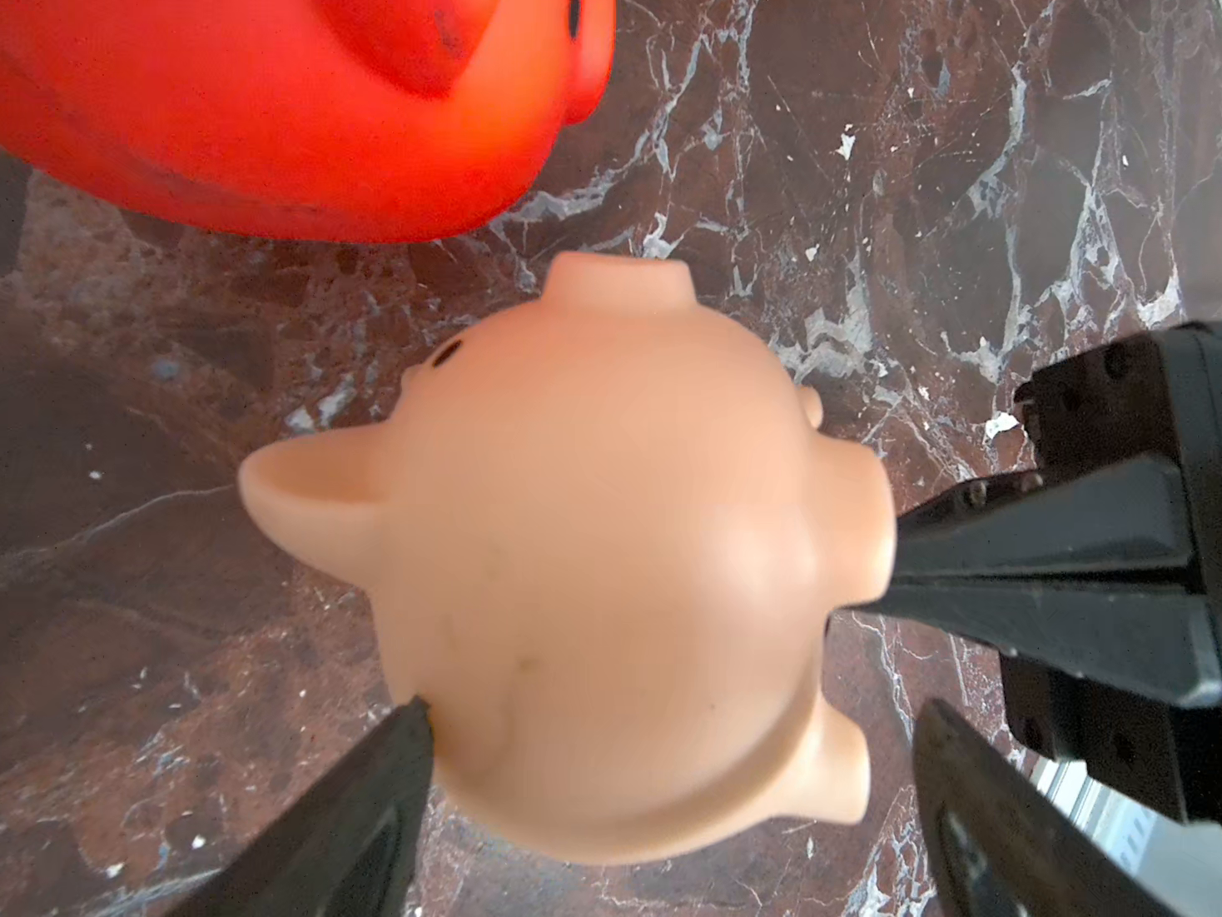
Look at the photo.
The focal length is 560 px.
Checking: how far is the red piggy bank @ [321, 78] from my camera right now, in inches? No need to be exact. 3 in.
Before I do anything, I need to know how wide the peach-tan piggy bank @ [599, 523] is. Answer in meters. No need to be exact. 0.08 m.
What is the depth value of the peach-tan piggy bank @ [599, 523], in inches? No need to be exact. 3 in.
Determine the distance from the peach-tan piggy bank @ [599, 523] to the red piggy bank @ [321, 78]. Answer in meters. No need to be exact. 0.07 m.
